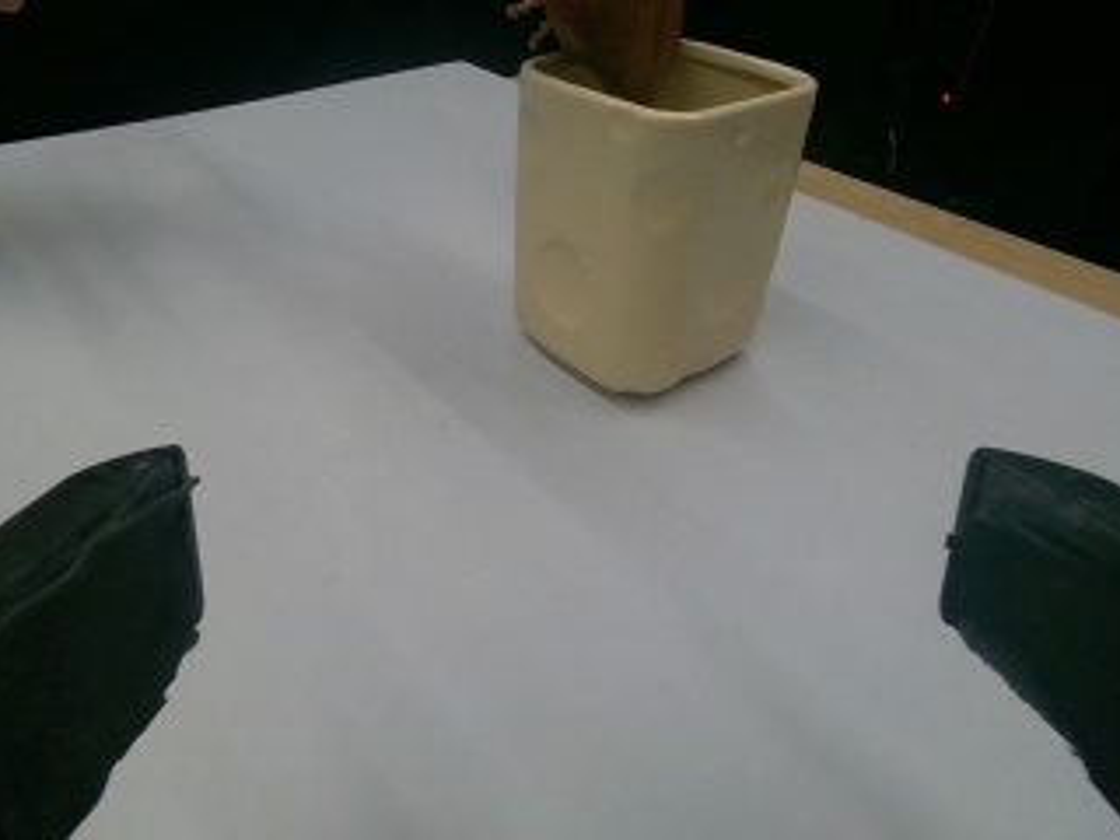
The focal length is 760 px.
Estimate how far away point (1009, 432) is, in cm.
28.2
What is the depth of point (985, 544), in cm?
7.9
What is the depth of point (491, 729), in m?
0.190
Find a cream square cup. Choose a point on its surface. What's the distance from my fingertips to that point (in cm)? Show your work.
Where the fingertips would meet: at (562, 463), depth ≈ 11.2 cm
Cream square cup: at (656, 183), depth ≈ 23.5 cm
Ahead = object depth - fingertip depth = 23.5 - 11.2 = 12.3 cm
Right of the fingertips ≈ 3.9 cm
Down from the fingertips ≈ -7.9 cm
Straight-line distance = √(ahead² + right² + down²) = √(12.3² + 3.9² + (-7.9)²) = 15.1 cm
